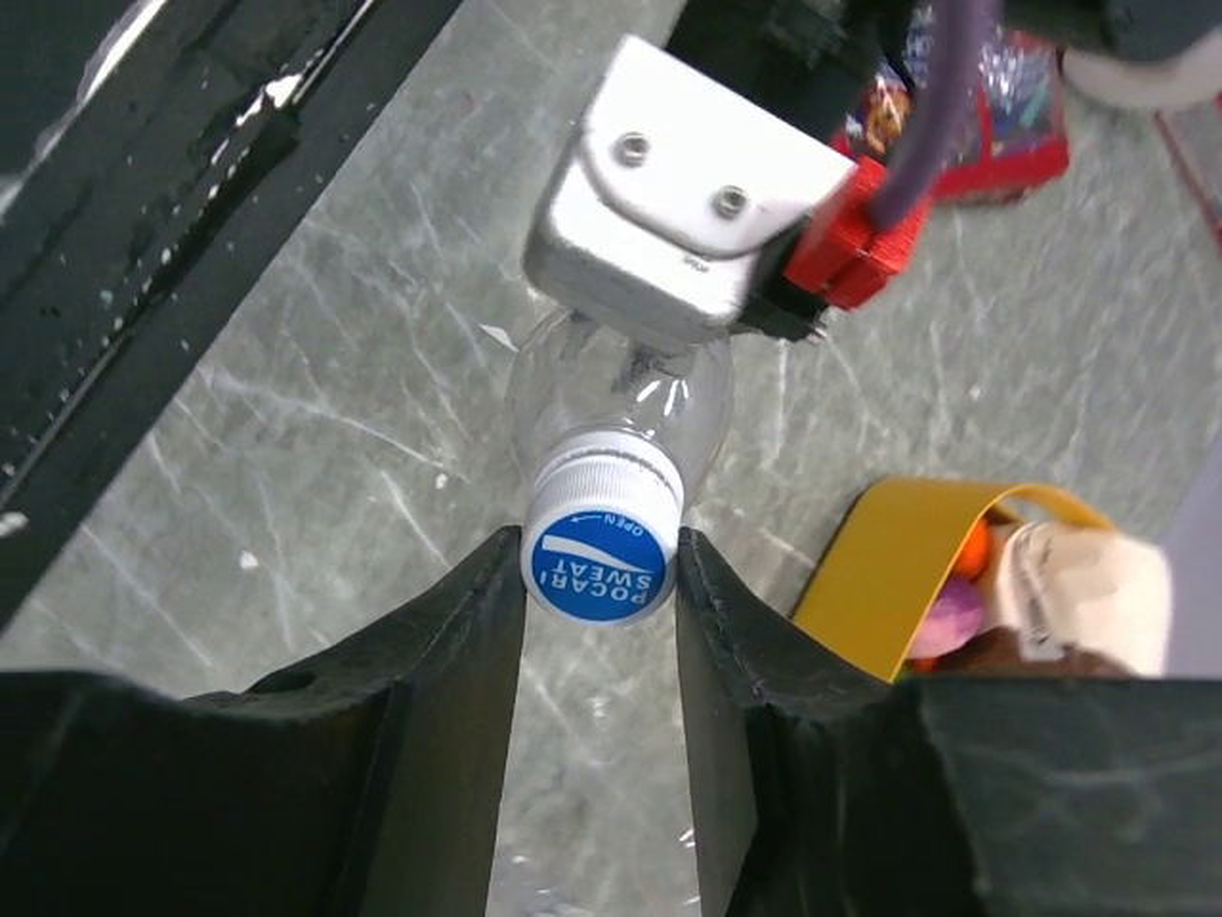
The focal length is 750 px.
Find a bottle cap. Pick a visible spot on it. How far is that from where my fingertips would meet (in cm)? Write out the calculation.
Where the fingertips would meet: at (598, 547), depth ≈ 14.9 cm
Bottle cap: at (604, 514), depth ≈ 13.4 cm
Ahead = object depth - fingertip depth = 13.4 - 14.9 = -1.5 cm
Right of the fingertips ≈ 0.2 cm
Down from the fingertips ≈ -0.8 cm
Distance = √(ahead² + right² + down²) = √((-1.5)² + 0.2² + (-0.8)²) = 1.7 cm
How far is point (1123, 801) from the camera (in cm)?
3.0
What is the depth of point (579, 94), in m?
0.42
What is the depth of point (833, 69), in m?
0.19
